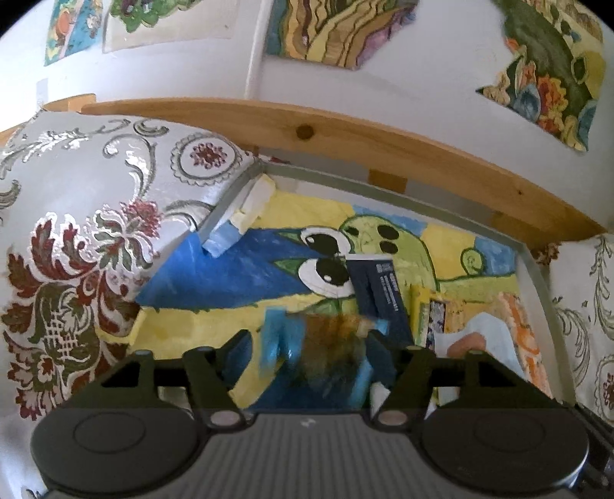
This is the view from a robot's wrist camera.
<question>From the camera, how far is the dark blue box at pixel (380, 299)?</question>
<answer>About 22.3 centimeters from the camera.</answer>
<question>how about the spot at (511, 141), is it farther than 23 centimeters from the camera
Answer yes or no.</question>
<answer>Yes.</answer>
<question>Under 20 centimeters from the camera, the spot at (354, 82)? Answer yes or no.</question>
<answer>No.</answer>
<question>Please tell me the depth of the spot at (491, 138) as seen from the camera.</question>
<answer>Around 31.6 centimeters.</answer>
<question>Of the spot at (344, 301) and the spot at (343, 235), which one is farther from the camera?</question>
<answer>The spot at (343, 235).</answer>
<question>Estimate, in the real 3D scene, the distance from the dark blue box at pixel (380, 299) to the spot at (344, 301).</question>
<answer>Approximately 3.0 centimeters.</answer>
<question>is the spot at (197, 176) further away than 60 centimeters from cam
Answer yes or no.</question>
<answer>No.</answer>
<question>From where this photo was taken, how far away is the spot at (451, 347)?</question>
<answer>It's about 18.5 centimeters away.</answer>
